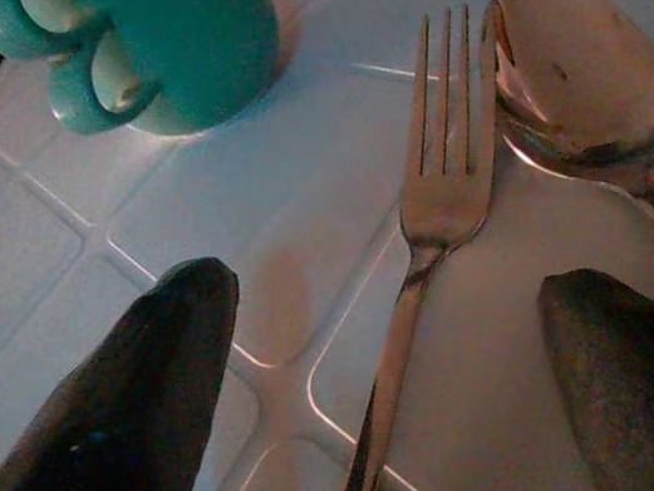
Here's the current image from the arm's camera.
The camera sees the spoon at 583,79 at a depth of 12 cm.
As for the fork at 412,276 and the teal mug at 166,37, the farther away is the teal mug.
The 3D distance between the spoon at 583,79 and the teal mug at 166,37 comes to 12 cm.
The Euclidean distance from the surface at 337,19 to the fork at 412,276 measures 12 cm.
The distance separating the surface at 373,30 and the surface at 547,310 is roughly 12 cm.
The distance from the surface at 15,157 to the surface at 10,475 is 21 cm.
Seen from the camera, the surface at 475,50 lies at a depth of 15 cm.
